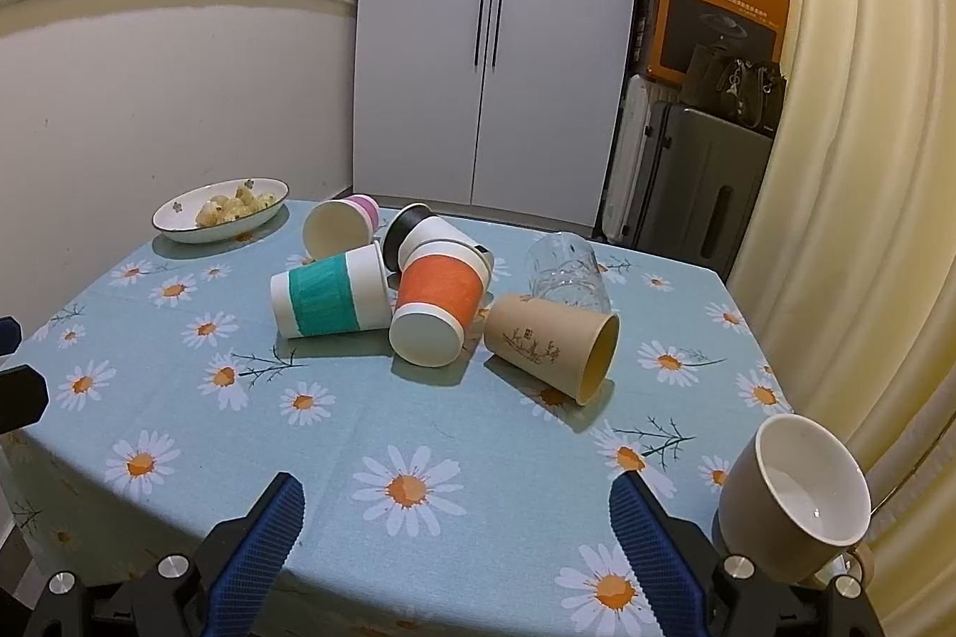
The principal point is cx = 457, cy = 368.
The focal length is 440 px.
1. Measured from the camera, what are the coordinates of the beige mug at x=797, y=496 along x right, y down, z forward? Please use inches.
9.1, 3.5, 8.6
